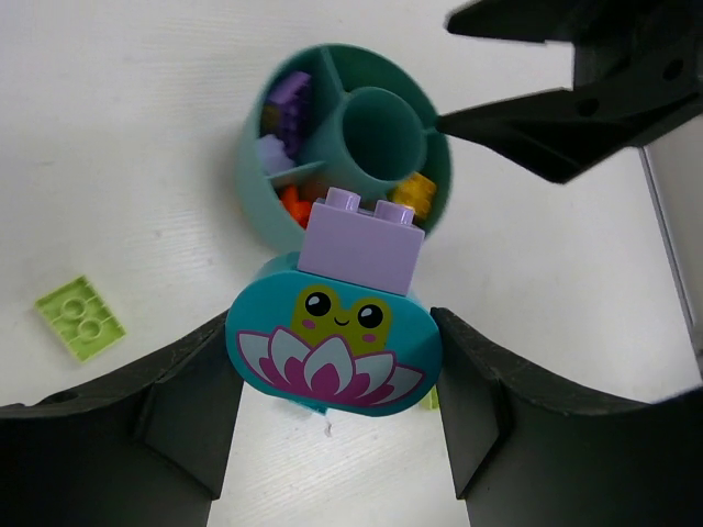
In the actual world, the surface at column 559, row 257 is how far from the surface at column 415, row 444? Report lengths in m. Reply in plain English. I'd say 0.280 m.
Between the surface at column 9, row 402 and the surface at column 415, row 444, which is at greater depth? Reply in plain English. My answer is the surface at column 415, row 444.
Figure out whether the surface at column 559, row 257 or the surface at column 346, row 214 is nearer the camera. Reply in plain English. Going with the surface at column 346, row 214.
I'm checking: the surface at column 514, row 242 further than 0.21 m from the camera? yes
is the surface at column 133, row 240 further away than 0.6 m from cam no
For this image, determine the depth of the surface at column 199, row 349. Report lengths in m. Reply in plain English. I'd say 0.104 m.
Determine the distance from the surface at column 199, row 349 to the surface at column 346, row 214. Report lengths in m. Reply in plain English. Just about 0.050 m.
